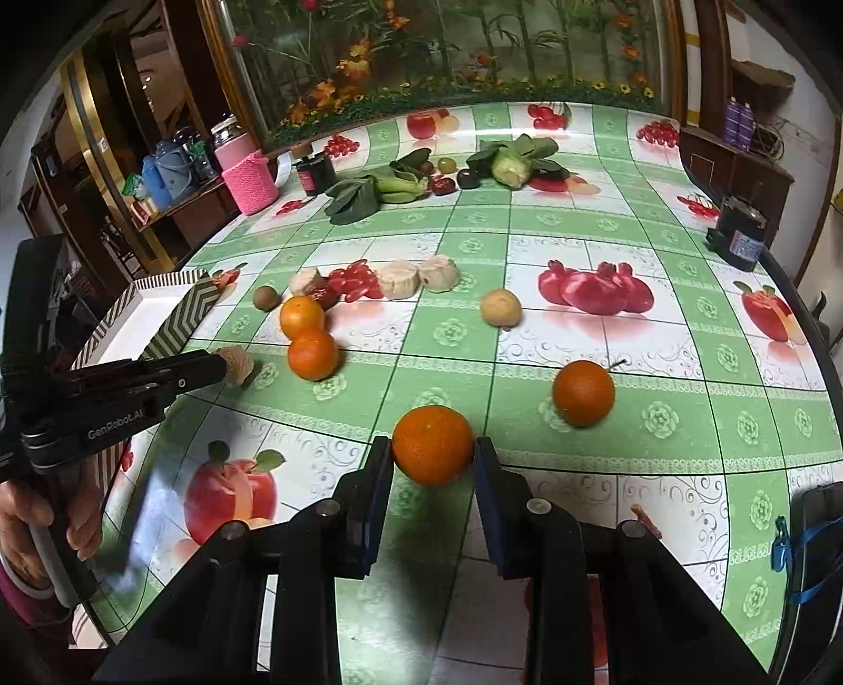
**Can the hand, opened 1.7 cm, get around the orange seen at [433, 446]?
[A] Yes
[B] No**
[B] No

